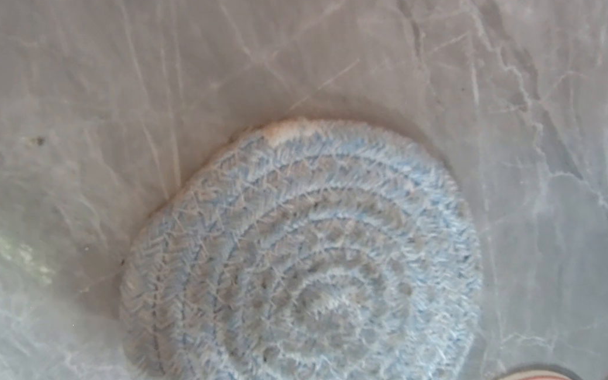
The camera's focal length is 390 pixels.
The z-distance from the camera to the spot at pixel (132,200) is 97 millimeters.
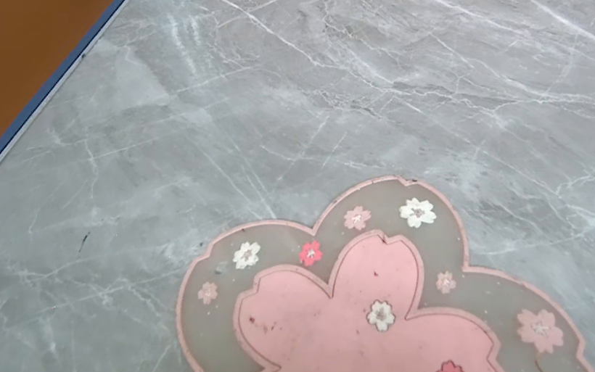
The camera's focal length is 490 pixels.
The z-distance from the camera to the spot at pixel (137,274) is 225 millimeters.
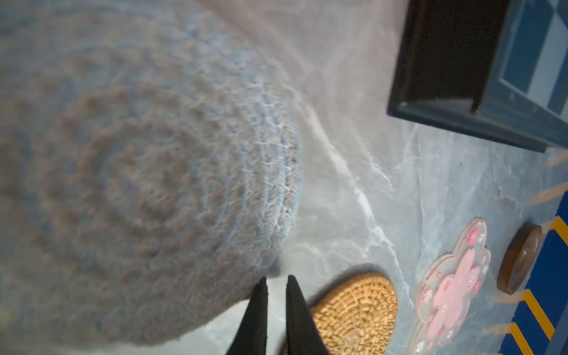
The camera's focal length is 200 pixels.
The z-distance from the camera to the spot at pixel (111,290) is 68 millimeters.
